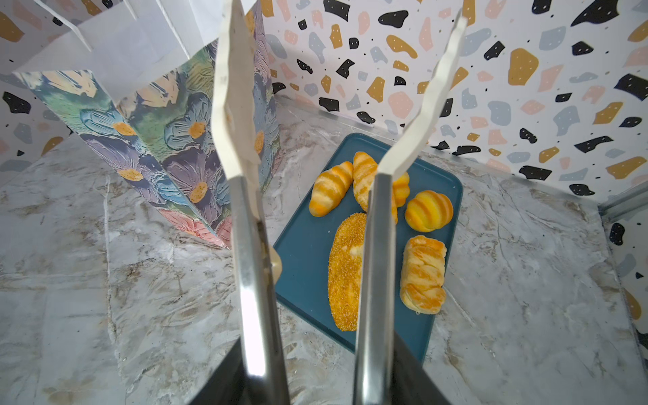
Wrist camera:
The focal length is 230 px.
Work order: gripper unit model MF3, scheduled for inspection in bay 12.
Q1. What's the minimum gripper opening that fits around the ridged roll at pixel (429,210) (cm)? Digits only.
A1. 8.3

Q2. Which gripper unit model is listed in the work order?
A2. MF3

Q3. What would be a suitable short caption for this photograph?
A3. Gripper above assorted breads

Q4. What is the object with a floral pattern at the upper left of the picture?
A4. It appears to be a paper gift bag with a floral print.

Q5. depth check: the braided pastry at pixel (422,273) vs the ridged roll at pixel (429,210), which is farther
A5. ridged roll

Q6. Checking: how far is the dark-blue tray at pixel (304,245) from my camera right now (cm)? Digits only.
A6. 39.4

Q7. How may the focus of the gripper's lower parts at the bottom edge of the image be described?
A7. Blurred and out of focus

